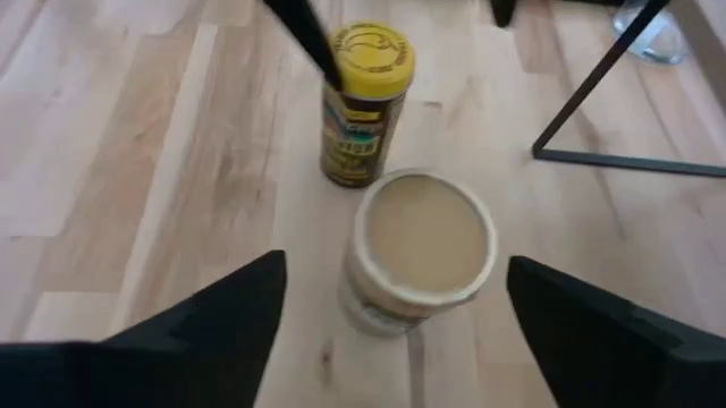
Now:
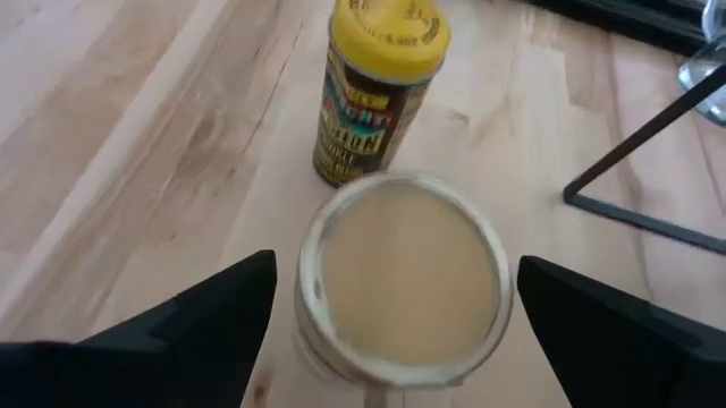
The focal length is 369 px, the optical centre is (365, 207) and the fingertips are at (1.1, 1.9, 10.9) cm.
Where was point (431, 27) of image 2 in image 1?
[400, 51]
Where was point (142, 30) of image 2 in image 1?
[149, 90]
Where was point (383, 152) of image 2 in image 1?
[380, 150]
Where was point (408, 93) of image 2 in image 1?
[393, 103]
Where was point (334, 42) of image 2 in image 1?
[330, 80]
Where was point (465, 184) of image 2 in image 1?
[449, 160]
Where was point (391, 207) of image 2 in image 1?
[407, 195]
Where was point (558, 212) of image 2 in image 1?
[531, 168]
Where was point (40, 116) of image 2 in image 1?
[91, 184]
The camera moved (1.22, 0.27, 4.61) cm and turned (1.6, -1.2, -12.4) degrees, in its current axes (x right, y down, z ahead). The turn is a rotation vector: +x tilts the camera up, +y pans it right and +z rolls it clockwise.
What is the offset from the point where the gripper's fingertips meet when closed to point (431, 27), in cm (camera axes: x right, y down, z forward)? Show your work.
In image 1: (400, 51)
Lens distortion: small
With the camera's turn undone = (400, 51) rotated by (-1.6, 1.2, 12.4) degrees = (439, 74)
Parallax in y = 74 - 27 = 47 px
Pixels from centre = 74 - 207 = -133 px
Depth = (focal length * move down - pixels from centre * move ahead) / parallax = (369 * 0.27 - (-133) * 4.61) / 47 = (99.63 - (-613.13)) / 47 = 712.76 / 47 = 15.2 cm
Right of the camera = (x - centre x) * depth / focal length = (431 - 365) * 15.2 / 369 = 2.7 cm
Down from the camera = (y - centre y) * depth / focal length = (27 - 207) * 15.2 / 369 = -7.4 cm
From the fingertips = (right, down, depth) - fingertips = (2.7, -7.4, 15.2) - (1.1, 1.9, 10.9) = (1.6, -9.3, 4.3) cm
Would the fingertips close on that exact spot? no
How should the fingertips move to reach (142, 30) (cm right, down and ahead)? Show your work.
In image 1: (149, 90)
Lens distortion: small
With the camera's turn undone = (149, 90) rotated by (-1.6, 1.2, 12.4) degrees = (190, 61)
Parallax in x = 190 - 142 = 48 px
Pixels from centre = 190 - 365 = -175 px
Depth = (focal length * move right - pixels from centre * move ahead) / parallax = (369 * 1.22 - (-175) * 4.61) / 48 = (450.18 - (-806.75)) / 48 = 1256.93 / 48 = 26.2 cm
Right of the camera ≈ -16.1 cm
Down from the camera ≈ -12.8 cm
From the fingertips = (right, down, depth) - fingertips = (-16.1, -12.8, 26.2) - (1.1, 1.9, 10.9) = (-17.2, -14.7, 15.3) cm
Would the fingertips close on that exact spot? no
